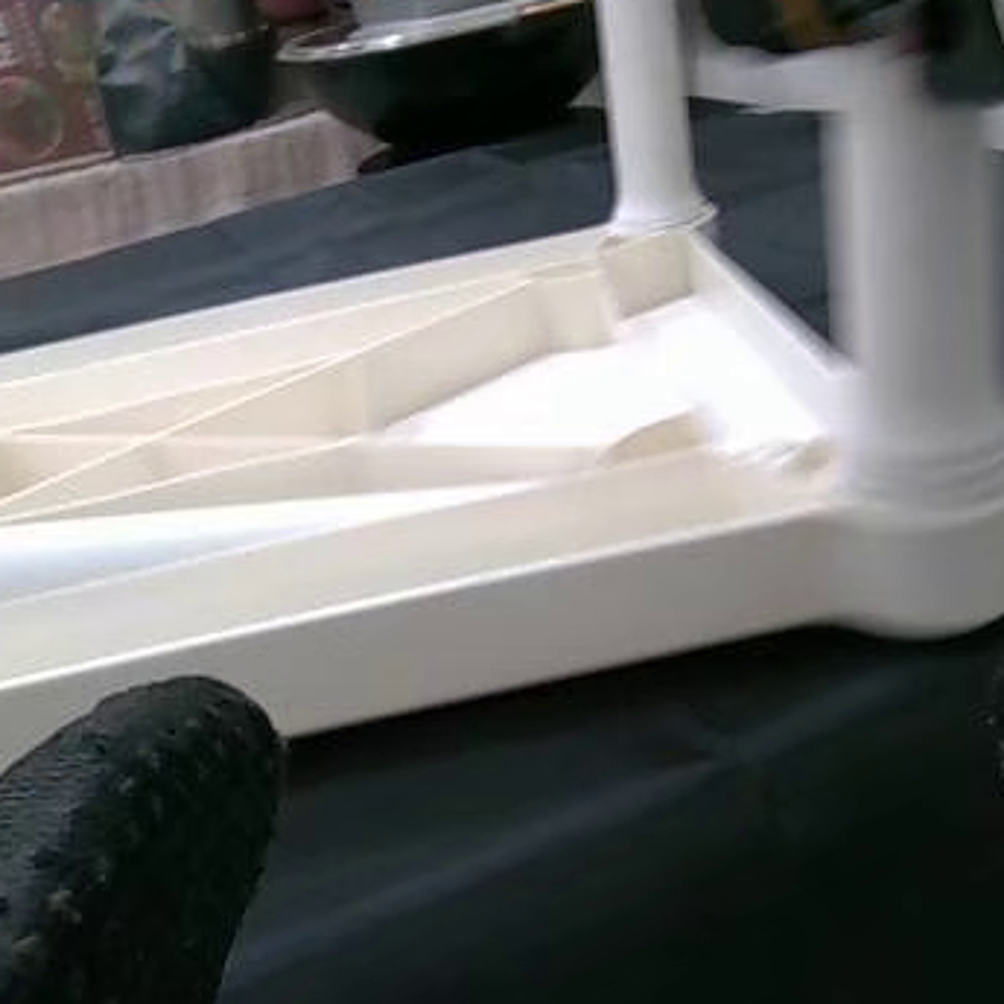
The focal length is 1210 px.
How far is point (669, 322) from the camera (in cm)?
50.4
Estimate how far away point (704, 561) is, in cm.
29.2
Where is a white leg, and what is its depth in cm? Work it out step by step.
Position in the image: (643, 53)
Opposite edges: (606, 73), (685, 68)
Apparent size = sqrt((685 - 606)^2 + (73 - 68)^2) = 79 px
Physical size ≈ 3.4 cm
Distance = focal length * physical size / apparent size = 1210 * 3.4 / 79 = 52.1 cm
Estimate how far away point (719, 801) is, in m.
0.254
